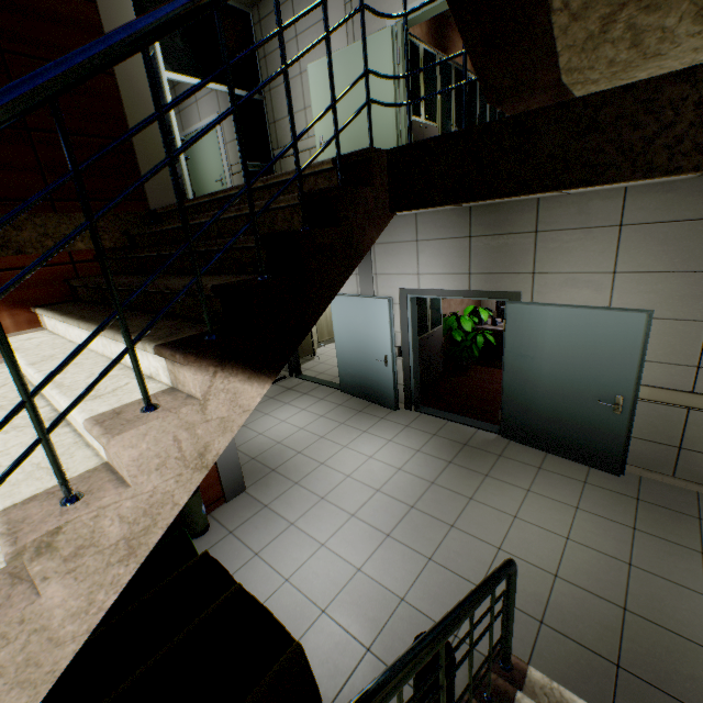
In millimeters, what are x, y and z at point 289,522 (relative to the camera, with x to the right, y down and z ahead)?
(-725, 1995, 4105)

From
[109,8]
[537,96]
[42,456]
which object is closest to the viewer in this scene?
[537,96]

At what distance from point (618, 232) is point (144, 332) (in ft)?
14.8

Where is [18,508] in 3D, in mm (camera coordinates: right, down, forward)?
(-985, 463, 1039)

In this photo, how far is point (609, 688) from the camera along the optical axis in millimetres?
2418

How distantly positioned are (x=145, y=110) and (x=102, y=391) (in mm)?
3162

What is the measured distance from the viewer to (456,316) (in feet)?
25.6

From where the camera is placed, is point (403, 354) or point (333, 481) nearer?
point (333, 481)

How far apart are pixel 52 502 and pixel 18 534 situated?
12 cm

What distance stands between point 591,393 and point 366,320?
11.2 feet

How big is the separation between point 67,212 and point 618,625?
559 centimetres

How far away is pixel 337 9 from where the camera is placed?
4930 mm

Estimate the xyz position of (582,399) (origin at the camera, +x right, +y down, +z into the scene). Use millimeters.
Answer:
(2816, 582, 4281)

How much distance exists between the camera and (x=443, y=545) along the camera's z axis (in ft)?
11.9

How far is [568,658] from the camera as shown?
2602 millimetres

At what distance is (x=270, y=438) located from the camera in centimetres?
587

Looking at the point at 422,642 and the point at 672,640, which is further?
the point at 672,640

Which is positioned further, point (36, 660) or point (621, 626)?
point (621, 626)

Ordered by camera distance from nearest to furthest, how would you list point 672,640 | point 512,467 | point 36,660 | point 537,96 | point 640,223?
1. point 36,660
2. point 537,96
3. point 672,640
4. point 640,223
5. point 512,467

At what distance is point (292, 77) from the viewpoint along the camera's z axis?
579cm

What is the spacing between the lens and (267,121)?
6.39 metres

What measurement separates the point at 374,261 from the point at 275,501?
3.91 meters

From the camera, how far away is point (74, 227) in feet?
9.75
